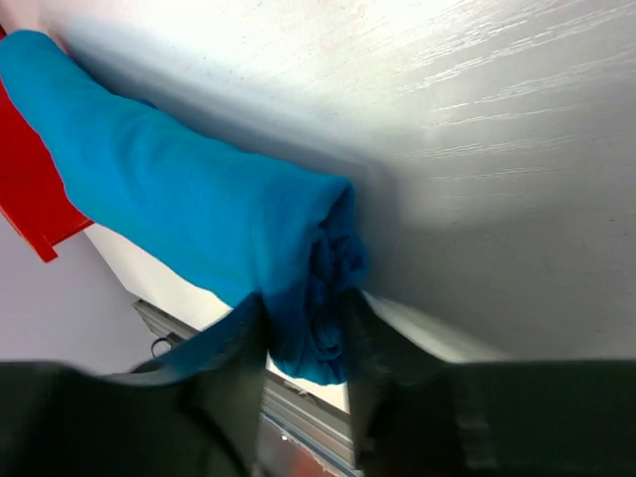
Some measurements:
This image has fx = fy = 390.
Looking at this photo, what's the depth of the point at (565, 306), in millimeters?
96 mm.

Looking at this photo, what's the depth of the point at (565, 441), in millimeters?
30 mm.

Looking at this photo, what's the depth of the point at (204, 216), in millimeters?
132 mm.

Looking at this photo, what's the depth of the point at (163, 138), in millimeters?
148 mm.

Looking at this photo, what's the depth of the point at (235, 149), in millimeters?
139 mm.

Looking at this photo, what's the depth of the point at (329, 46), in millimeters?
101 mm.

